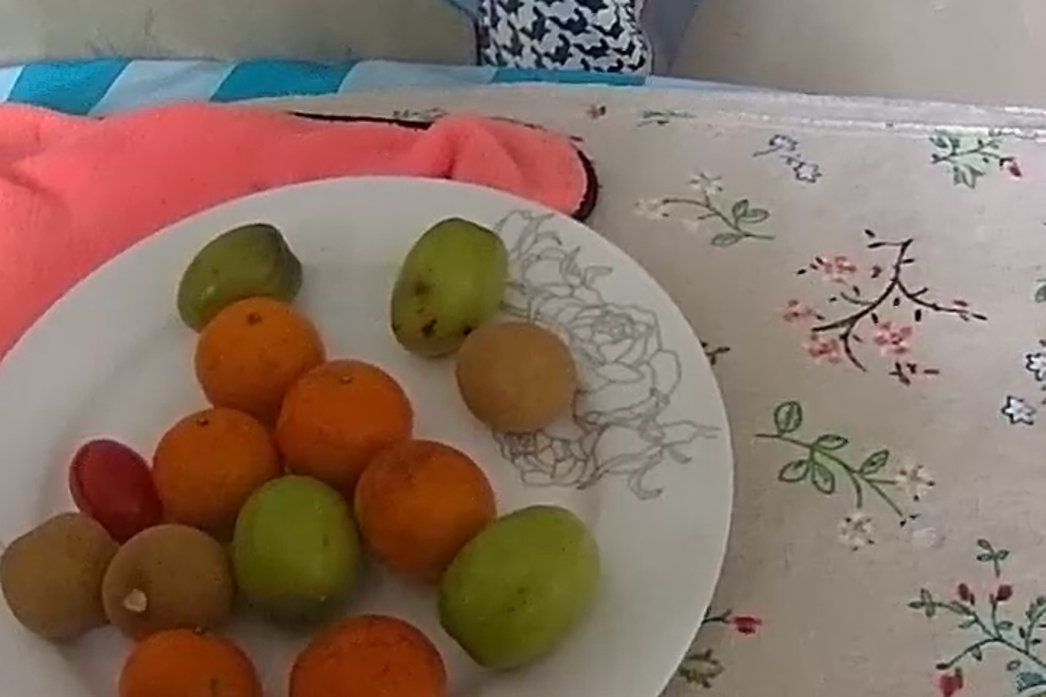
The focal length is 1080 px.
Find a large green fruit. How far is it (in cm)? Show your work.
Position in the image: (294, 529)
Opposite edges: (296, 476), (296, 623)
Size in the image = 623 - 476 = 147 px
True size ≈ 3.2 cm
Distance = focal length * true size / size in the image = 1080 * 3.2 / 147 = 23.5 cm
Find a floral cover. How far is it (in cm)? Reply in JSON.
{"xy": [962, 326], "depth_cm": 29.5}
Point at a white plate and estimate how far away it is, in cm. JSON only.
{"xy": [641, 457], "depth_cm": 25.6}
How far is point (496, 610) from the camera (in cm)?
21.6
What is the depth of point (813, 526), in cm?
25.8
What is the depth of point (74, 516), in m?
0.234
